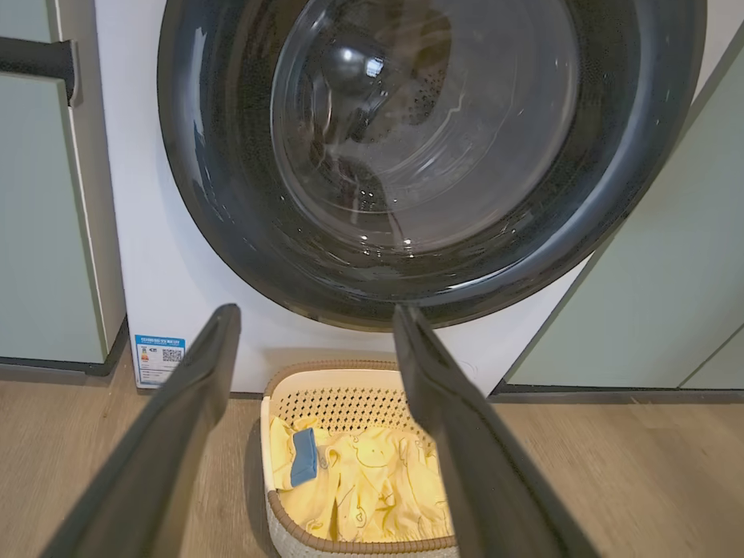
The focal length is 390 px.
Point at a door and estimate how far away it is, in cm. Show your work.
Pixel: (225, 180)
Opposite edges: (166, 156), (669, 156)
Size in the image = 669 − 166 = 503 px
Actual size ≈ 48.8 cm
Depth = focal length × actual size ÷ size in the image = 390 × 48.8 ÷ 503 = 37.8 cm
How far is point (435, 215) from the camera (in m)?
0.469
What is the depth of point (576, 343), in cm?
63.2
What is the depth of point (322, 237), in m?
0.454
